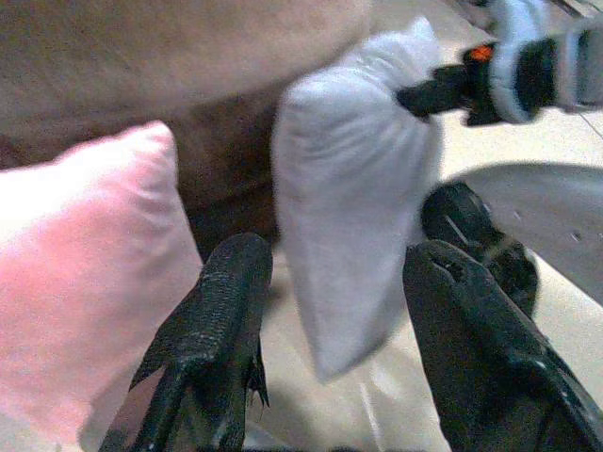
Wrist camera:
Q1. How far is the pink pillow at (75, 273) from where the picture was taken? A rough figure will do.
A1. Looking through the camera, the pink pillow at (75, 273) is about 264 mm away.

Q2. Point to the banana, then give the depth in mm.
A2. I can't see the banana here.

